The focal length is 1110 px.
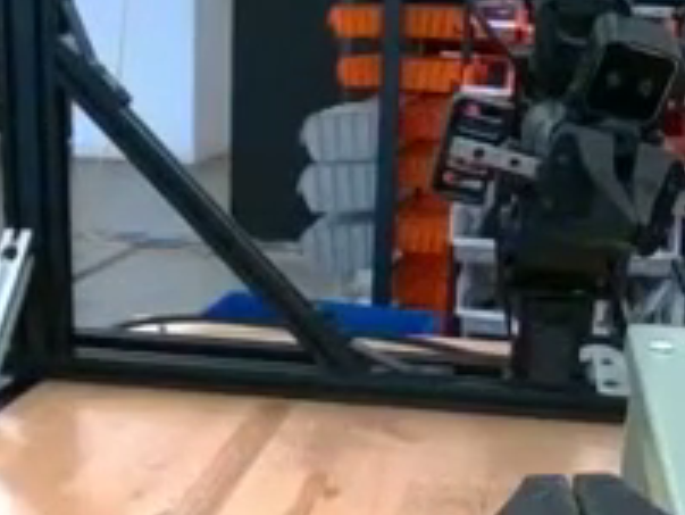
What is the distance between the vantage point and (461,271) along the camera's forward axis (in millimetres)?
2625

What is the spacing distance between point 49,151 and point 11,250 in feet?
0.236

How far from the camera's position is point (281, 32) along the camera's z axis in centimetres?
421.3

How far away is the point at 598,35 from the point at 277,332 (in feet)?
1.228

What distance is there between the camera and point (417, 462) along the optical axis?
66.5cm

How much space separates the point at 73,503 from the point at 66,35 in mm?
323

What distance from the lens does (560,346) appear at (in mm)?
749

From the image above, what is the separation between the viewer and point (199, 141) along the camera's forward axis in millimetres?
5148

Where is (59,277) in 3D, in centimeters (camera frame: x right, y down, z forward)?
(-19.6, 1.6, 79.9)

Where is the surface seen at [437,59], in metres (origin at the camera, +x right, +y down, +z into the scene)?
(0.253, -0.503, 2.859)

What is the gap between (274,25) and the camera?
4227 millimetres

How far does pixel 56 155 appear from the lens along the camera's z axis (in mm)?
779

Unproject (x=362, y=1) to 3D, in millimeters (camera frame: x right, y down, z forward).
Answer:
(64, -671, 2978)

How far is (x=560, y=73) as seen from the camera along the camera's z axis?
646 millimetres

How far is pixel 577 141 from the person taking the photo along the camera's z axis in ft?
1.879

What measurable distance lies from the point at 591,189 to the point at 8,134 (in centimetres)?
41.1

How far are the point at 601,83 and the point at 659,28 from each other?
5.3 centimetres
